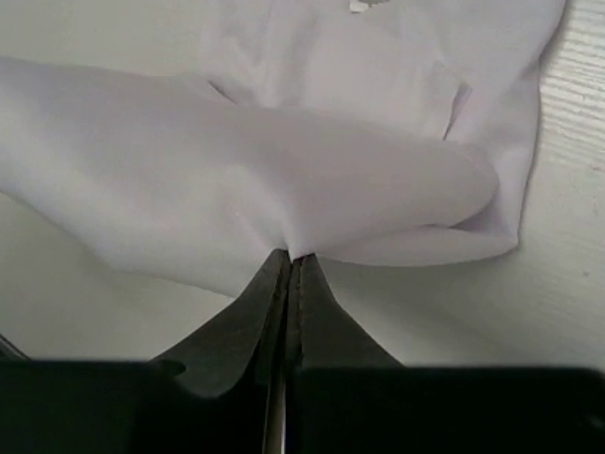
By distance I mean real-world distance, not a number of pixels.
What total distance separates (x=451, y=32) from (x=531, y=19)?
0.139 ft

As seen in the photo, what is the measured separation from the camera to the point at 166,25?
430 mm

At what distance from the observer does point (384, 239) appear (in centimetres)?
18.5

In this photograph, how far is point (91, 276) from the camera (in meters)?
0.478

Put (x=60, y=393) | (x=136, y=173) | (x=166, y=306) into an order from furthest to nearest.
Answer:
(x=166, y=306), (x=136, y=173), (x=60, y=393)

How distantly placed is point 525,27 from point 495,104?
42 millimetres

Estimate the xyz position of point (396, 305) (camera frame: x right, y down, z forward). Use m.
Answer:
(0.055, 0.045, 0.335)

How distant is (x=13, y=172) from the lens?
0.198 meters

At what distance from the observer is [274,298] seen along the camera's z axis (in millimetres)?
108

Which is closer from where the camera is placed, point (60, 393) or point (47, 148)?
point (60, 393)

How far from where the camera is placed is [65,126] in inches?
7.68

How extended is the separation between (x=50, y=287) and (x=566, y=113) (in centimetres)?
43.3

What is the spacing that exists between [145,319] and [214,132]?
0.956 ft

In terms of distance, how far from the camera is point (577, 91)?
279 mm

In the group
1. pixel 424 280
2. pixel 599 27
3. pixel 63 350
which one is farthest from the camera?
pixel 63 350

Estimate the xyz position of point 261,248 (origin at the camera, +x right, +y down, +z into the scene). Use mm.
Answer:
(-11, 5, 152)

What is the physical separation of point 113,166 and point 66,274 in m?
0.351

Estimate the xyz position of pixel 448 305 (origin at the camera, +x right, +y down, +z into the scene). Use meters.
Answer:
(0.081, 0.043, 0.318)

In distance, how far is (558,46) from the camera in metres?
0.284

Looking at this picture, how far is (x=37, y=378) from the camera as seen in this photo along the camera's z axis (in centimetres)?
3.4

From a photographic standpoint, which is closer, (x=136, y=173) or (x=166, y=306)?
(x=136, y=173)
